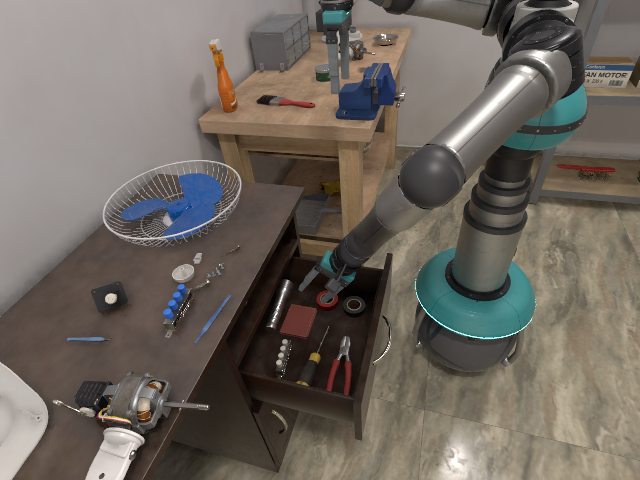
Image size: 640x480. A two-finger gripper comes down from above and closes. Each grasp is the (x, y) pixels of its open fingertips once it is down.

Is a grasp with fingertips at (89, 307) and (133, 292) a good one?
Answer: Yes

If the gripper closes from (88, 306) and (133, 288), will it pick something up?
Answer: Yes

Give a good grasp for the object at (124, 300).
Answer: [[91, 299], [133, 295]]

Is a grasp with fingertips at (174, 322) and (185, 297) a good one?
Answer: No

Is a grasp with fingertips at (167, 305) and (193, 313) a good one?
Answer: Yes

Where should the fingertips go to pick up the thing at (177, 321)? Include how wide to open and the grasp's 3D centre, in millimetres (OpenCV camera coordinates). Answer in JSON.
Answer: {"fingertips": [[156, 325], [195, 304]], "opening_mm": 75, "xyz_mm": [-270, 141, 710]}

